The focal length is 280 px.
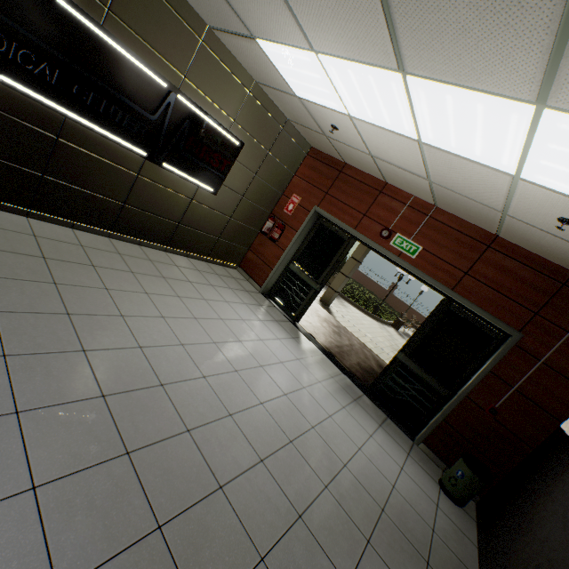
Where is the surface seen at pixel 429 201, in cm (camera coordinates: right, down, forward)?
(241, -138, 472)

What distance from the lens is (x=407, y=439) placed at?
176 inches

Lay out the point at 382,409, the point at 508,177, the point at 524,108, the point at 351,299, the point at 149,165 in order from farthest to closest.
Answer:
the point at 351,299
the point at 382,409
the point at 149,165
the point at 508,177
the point at 524,108

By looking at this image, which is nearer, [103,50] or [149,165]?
[103,50]

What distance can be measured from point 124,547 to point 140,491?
29 cm

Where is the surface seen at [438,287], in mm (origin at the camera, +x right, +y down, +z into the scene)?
(2486, 50, 4586)

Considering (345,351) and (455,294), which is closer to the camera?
(455,294)

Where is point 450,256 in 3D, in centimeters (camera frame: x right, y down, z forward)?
(266, -45, 457)

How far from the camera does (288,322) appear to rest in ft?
19.5

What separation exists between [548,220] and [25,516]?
4.68 meters

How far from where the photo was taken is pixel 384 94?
2.69 meters

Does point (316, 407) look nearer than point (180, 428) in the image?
No

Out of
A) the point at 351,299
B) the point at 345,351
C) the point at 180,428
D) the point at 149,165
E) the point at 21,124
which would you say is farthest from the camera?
the point at 351,299

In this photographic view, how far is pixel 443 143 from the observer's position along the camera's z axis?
9.33 feet

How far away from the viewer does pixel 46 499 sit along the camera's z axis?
1.50 metres

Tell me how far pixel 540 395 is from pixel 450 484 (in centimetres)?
169

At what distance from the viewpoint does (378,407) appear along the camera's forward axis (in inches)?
192

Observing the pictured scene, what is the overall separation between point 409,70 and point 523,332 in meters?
3.76

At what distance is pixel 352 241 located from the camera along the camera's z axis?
575 cm

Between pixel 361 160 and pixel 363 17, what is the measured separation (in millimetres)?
3105

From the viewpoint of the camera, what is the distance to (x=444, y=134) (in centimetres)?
268

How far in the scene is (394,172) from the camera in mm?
4520

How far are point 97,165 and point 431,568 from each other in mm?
5837
